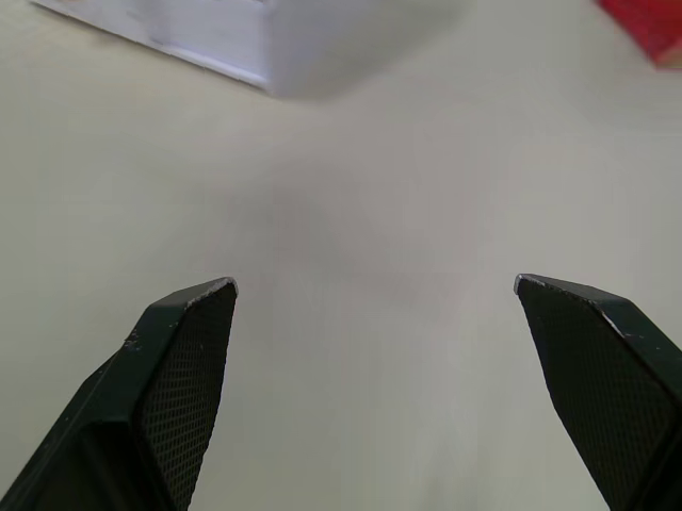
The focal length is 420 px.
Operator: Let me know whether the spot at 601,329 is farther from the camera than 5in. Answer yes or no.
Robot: no
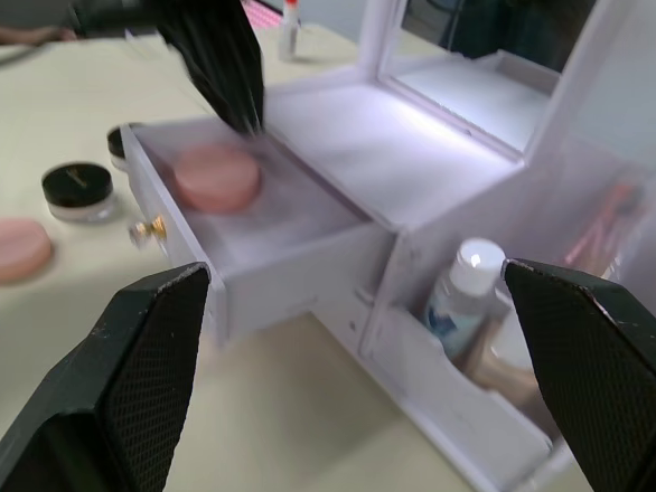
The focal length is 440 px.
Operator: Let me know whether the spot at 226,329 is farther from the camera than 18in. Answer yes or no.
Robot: no
